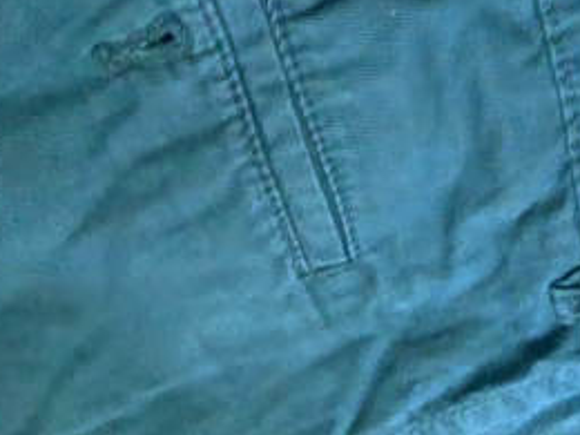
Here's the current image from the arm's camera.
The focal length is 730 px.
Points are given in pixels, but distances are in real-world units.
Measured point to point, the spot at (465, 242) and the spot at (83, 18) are 11.6 cm apart.
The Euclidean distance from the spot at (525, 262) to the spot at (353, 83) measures 7.3 cm.
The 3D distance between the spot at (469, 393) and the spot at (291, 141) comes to 9.8 cm.
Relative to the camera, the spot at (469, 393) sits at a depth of 22.3 cm.
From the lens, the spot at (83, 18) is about 18.2 cm away.
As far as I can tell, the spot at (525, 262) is 20.5 cm from the camera.
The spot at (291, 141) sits 19.4 cm from the camera.
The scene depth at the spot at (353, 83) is 18.7 cm.
